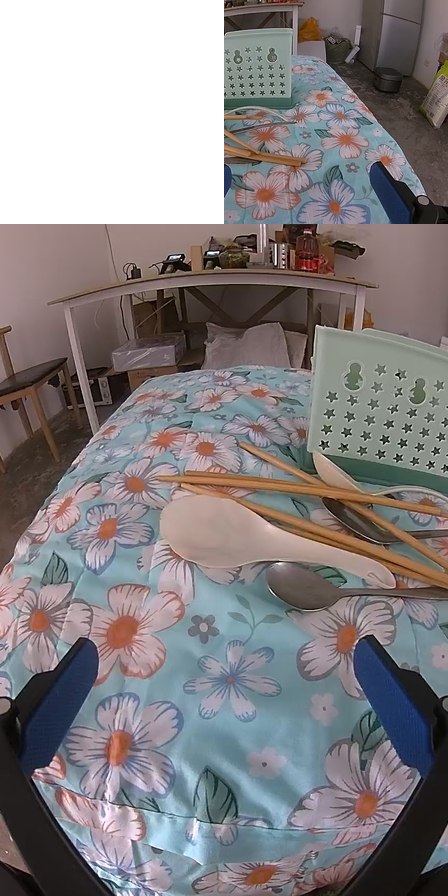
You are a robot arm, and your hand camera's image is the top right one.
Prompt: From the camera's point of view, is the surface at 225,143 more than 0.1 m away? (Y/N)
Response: Y

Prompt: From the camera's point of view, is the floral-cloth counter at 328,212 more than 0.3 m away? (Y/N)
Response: N

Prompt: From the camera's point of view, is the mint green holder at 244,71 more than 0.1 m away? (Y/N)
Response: Y

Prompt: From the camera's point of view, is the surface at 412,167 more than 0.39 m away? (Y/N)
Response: Y

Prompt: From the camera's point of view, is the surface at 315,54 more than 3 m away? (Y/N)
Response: N

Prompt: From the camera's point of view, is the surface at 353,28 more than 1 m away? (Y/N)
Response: Y

